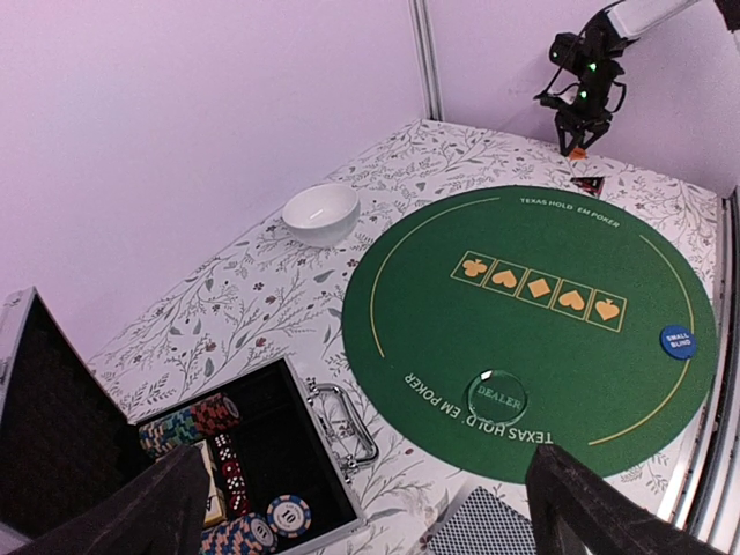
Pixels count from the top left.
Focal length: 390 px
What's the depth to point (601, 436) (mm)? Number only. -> 303
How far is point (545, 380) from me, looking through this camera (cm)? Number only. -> 36.3
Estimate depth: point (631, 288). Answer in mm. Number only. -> 419
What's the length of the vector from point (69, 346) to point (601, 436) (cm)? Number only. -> 50.3
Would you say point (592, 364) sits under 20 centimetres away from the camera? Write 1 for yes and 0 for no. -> 0
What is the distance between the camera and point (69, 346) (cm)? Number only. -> 28.9
